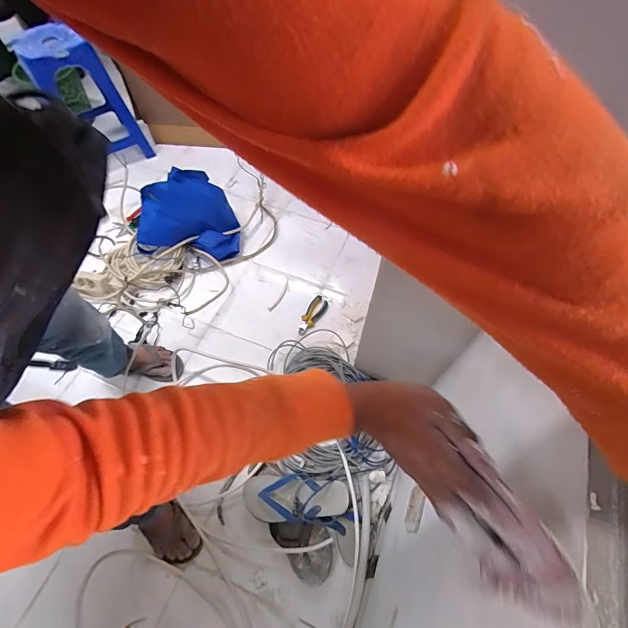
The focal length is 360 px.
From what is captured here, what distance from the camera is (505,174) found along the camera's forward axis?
0.391 ft

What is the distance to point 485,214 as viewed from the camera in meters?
0.128

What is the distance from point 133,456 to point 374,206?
25.1 cm

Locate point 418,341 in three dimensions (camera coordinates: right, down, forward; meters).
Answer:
(0.223, 0.059, 0.761)

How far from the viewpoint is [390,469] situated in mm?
1011

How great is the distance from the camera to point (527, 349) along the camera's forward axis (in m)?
0.172

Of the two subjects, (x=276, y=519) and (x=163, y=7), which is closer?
(x=163, y=7)

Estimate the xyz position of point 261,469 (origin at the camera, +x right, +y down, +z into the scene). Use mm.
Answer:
(-145, 429, 981)

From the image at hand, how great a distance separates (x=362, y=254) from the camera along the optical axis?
134.3 cm

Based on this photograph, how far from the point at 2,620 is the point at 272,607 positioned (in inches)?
25.56

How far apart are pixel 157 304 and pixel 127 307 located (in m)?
0.107

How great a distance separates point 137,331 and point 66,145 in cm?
108.0

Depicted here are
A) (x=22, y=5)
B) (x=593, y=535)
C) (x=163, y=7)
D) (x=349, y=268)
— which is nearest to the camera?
(x=163, y=7)

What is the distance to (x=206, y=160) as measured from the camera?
174.1 centimetres

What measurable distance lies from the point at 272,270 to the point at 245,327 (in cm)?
26.5

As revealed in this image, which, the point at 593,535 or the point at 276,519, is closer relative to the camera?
the point at 593,535

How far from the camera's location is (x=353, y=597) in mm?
855

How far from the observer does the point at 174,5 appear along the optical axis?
0.340 ft

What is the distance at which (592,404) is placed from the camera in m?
0.190

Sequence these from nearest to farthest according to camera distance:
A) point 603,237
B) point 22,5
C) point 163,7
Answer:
point 163,7, point 603,237, point 22,5

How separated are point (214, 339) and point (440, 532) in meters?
0.849

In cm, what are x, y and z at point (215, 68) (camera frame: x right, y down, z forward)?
(-3.2, -8.1, 11.7)

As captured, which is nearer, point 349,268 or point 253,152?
point 253,152
